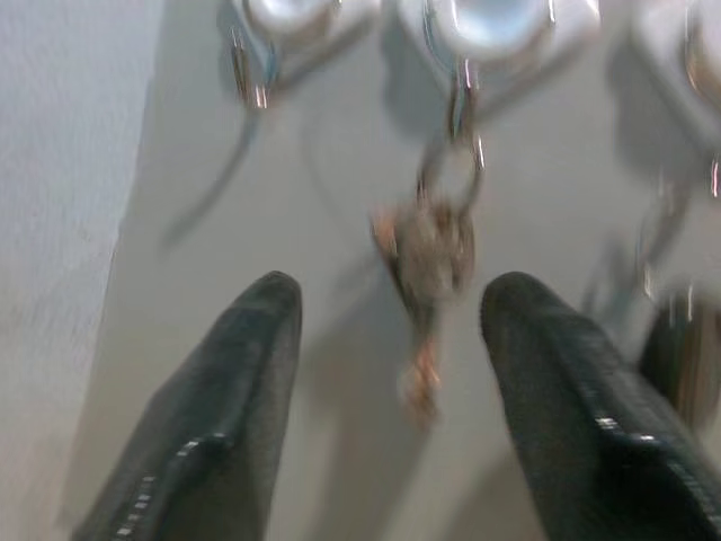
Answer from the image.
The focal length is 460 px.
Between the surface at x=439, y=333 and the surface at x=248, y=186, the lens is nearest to the surface at x=439, y=333.
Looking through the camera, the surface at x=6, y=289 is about 200 mm away.
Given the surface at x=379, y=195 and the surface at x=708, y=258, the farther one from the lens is the surface at x=379, y=195.
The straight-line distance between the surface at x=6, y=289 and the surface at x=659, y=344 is 246 mm.
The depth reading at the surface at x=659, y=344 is 110 mm.
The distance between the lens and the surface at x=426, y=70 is 129 mm.
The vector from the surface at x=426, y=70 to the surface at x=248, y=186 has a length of 67 mm.
